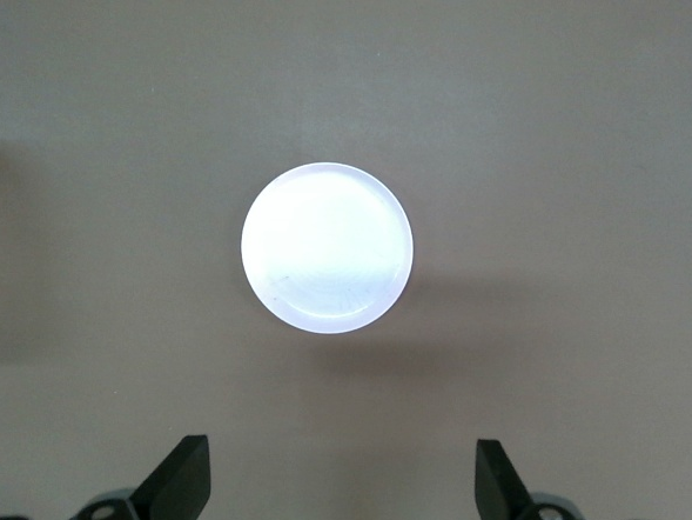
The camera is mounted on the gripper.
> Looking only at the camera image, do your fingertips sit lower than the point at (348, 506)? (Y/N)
N.
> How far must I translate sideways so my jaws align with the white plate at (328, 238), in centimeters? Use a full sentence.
The lateral move that lines the hand up with the white plate is 3.9 cm to the left.
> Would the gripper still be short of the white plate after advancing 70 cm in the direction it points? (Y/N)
N
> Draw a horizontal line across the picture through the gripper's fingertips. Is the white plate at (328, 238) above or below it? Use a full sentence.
The white plate at (328, 238) appears above the gripper's fingertips in the picture.
